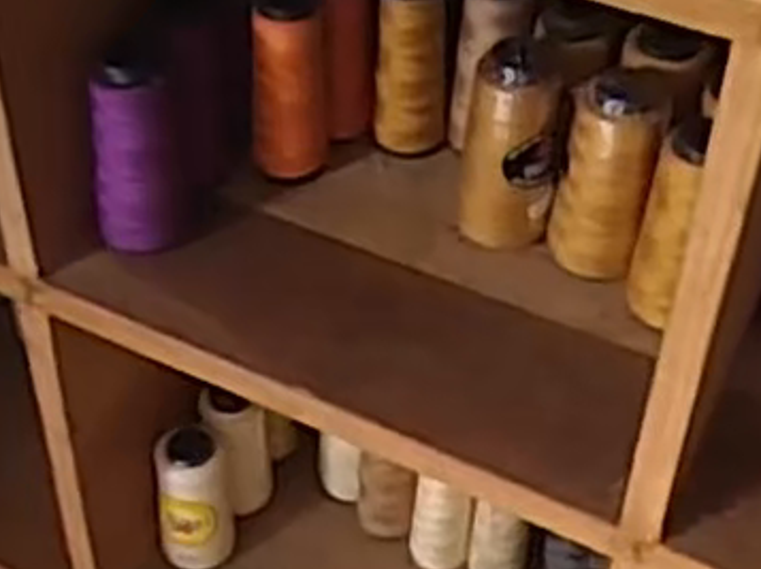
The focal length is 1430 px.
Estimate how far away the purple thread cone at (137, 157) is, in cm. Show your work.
Edge pixels: (132, 65), (143, 253)
Physical size ≈ 9.8 cm
Size in pixels = √((143 − 132)² + (253 − 65)²) = 188 px
Depth = focal length × physical size ÷ size in pixels = 1430 × 9.8 ÷ 188 = 74.5 cm
